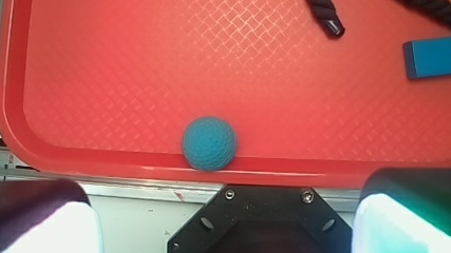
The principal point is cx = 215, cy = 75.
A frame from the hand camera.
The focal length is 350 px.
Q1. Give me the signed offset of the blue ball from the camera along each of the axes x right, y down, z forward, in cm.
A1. (-0.4, 4.9, 25.0)

